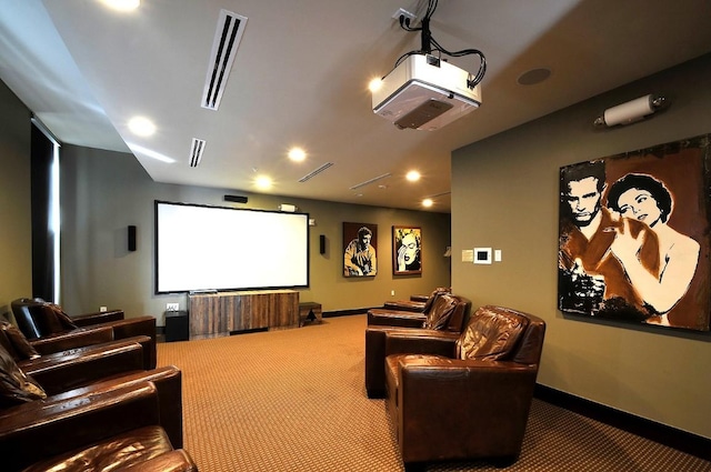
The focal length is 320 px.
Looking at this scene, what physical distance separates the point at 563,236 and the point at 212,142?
3.52 meters

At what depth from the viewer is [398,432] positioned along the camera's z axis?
1982 mm

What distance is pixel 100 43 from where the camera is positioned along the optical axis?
1.80 m

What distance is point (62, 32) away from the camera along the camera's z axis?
1.73 metres

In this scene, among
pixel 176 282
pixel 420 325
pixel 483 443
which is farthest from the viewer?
pixel 176 282

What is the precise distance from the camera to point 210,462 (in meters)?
1.96

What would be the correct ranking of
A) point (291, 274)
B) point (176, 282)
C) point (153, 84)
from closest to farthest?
point (153, 84) → point (176, 282) → point (291, 274)

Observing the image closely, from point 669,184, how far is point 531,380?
5.18 feet

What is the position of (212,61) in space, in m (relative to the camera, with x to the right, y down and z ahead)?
(-0.89, -1.09, 1.97)

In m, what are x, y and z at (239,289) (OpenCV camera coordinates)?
(-2.16, 0.99, 5.86)

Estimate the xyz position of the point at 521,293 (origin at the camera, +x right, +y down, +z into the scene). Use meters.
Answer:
(1.56, 0.54, 2.96)

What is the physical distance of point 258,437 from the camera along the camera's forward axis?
225cm

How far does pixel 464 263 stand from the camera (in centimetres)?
355

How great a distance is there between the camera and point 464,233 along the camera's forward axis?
355 centimetres

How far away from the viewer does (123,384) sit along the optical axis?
1625mm

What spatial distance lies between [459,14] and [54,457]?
2.67 metres

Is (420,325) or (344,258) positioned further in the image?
(344,258)

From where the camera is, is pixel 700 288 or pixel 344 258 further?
pixel 344 258

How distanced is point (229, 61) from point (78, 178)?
4390 millimetres

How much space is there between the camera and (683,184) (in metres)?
2.01

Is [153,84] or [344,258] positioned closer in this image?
[153,84]

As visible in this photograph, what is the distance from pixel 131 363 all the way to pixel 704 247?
12.7 feet

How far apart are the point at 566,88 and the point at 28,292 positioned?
5342 mm
